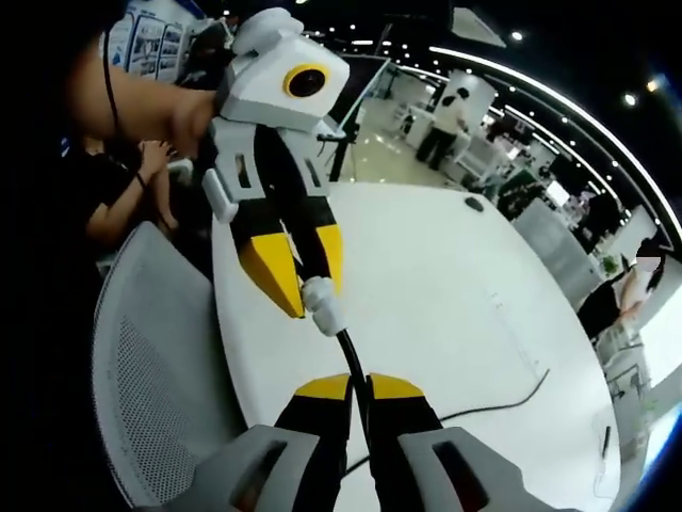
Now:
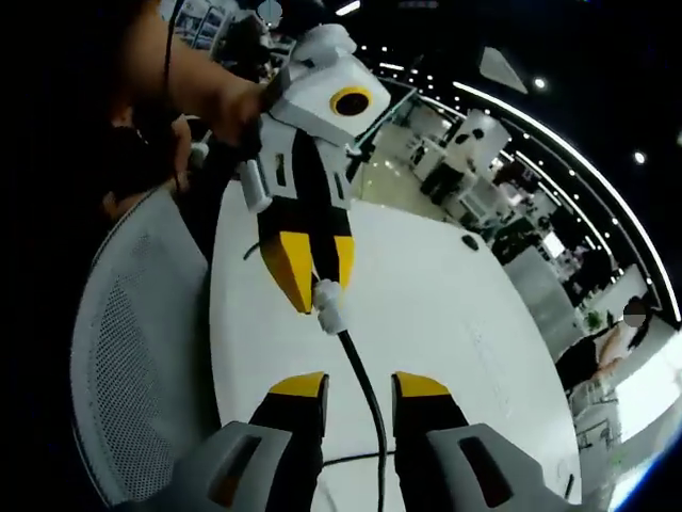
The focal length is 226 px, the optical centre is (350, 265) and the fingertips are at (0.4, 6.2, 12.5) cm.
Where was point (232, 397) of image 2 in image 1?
[255, 406]
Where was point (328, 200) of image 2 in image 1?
[303, 190]
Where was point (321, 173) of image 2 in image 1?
[290, 164]
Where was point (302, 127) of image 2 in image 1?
[260, 121]
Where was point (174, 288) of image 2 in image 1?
[183, 313]
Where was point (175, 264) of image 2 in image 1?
[177, 290]
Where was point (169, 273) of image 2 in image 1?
[175, 300]
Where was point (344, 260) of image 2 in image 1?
[332, 252]
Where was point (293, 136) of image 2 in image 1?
[253, 132]
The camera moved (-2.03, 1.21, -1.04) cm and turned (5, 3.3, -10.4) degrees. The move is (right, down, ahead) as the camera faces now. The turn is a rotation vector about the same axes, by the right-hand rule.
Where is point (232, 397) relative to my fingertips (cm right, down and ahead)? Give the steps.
In image 1: (255, 406)
Lens distortion: too large to triangulate
Estimated depth ≈ 22.3 cm
Right of the camera ≈ -14.9 cm
Down from the camera ≈ 16.8 cm
Offset = (right, down, depth) − fingertips = (-14.9, 16.8, 22.3) − (0.4, 6.2, 12.5) = (-15.3, 10.6, 9.8) cm
Between the fingers? no
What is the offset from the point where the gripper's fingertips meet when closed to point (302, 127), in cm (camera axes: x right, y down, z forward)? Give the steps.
In image 1: (260, 121)
Lens distortion: too large to triangulate
Estimated depth ≈ 13.1 cm
Right of the camera ≈ -3.3 cm
Down from the camera ≈ -9.4 cm
Offset = (right, down, depth) − fingertips = (-3.3, -9.4, 13.1) − (0.4, 6.2, 12.5) = (-3.7, -15.6, 0.6) cm
Between the fingers? no
